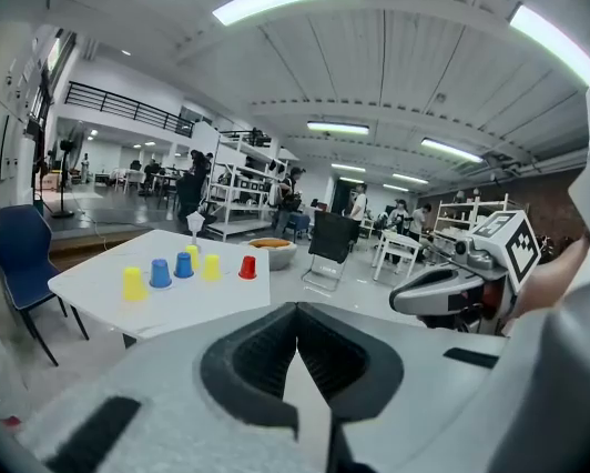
(1) Can you tell me which is farther away, point 344,126 or the red cup at 247,268?
Solution: point 344,126
(2) For my depth test, please say which of point 195,168 and point 212,89 is the farther object.
Solution: point 195,168
(3) From the camera, how far is point 140,221? Say it as you would aloud.
Solution: two hundred twenty-five centimetres
(4) the depth at point 352,290? Say it as you would aloud.
Solution: two hundred twenty-nine centimetres
(5) Please estimate how far the red cup at 247,268 lies from point 195,168. Say it as you would aloud.
Solution: four hundred five centimetres
(6) Measure point 212,89 to point 237,98, straight line. Say it as you would aloud.
Solution: sixty-two centimetres
(7) Along the viewing direction, how far away is point 423,126? Say it as you would aloud.
Solution: two hundred seven centimetres
